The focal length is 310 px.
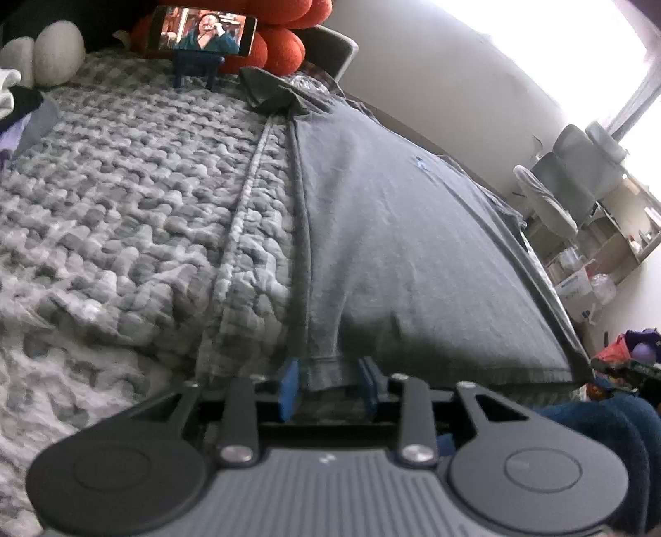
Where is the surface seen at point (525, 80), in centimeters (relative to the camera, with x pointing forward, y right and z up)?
(159.4, 154.4, 163.3)

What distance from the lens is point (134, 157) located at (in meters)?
0.239

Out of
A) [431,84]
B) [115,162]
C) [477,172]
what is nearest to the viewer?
[115,162]

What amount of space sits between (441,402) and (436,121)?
8.262 ft

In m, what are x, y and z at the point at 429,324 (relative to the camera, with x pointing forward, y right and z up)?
(0.252, 0.088, -0.028)

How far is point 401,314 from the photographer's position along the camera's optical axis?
0.244 metres

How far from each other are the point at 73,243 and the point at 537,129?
112.97 inches

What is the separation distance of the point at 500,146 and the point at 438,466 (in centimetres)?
272.9

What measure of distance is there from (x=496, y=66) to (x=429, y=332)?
2.486 meters

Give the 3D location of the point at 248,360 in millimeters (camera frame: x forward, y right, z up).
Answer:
(198, -52, -46)

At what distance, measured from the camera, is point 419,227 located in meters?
0.341

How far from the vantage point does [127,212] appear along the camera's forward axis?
20.1 cm

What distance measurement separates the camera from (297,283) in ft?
0.710

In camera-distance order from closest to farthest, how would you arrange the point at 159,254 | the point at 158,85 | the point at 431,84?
the point at 159,254 < the point at 158,85 < the point at 431,84

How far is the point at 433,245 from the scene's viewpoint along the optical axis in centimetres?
33.2

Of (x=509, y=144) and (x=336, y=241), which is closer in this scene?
(x=336, y=241)

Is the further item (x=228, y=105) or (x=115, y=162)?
(x=228, y=105)

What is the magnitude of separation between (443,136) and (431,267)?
2.330 m

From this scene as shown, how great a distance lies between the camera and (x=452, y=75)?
1738mm

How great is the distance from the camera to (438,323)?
25.9 centimetres

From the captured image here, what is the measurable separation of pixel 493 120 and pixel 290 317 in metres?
2.569

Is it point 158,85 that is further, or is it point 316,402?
point 158,85

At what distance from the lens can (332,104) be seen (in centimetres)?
46.8
